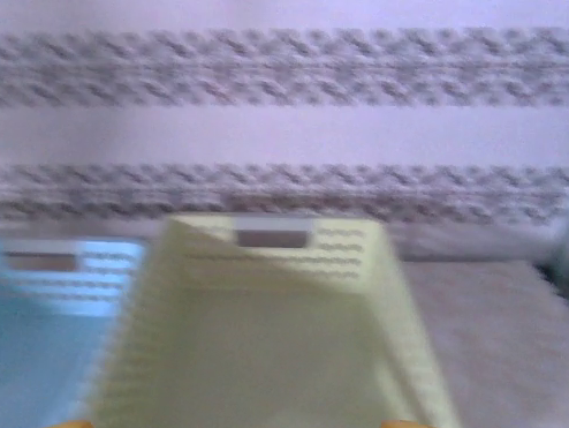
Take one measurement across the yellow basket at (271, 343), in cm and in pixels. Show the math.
Physical size ~ 20.7 cm
Edges: (102, 378), (443, 381)
Size in pixels = sqrt((443 - 102)**2 + (381 - 378)**2) = 341 px
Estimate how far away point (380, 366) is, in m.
0.378
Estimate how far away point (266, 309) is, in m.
0.450
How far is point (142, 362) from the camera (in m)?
0.348
